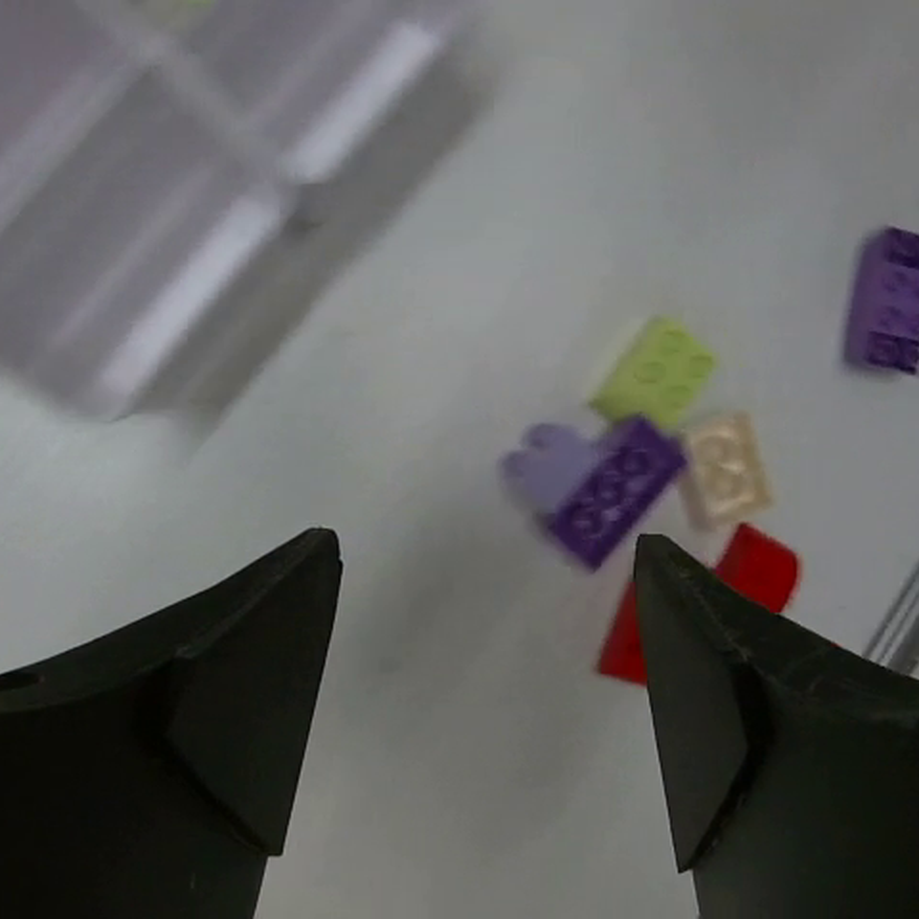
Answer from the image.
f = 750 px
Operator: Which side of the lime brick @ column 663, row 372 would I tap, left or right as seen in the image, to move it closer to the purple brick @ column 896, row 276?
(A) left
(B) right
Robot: A
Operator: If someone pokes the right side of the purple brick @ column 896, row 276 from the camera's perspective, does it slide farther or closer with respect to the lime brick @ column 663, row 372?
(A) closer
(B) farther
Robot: A
